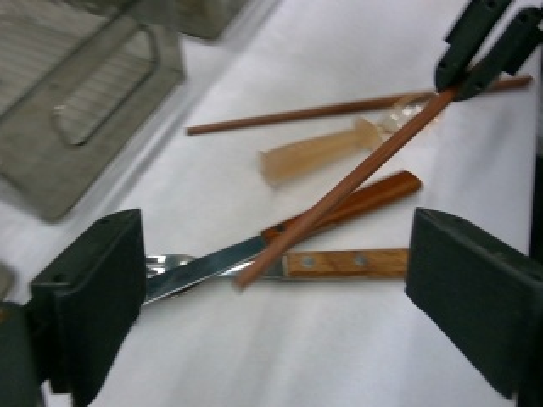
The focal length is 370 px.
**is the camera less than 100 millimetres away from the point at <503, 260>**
Yes

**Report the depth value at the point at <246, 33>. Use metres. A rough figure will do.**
0.31 metres

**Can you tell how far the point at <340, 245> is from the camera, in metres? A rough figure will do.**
0.20 metres

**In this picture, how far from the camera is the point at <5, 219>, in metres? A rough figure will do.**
0.21 metres

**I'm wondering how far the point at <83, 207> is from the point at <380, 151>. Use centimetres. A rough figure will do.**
17 centimetres

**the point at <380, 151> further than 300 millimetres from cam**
No

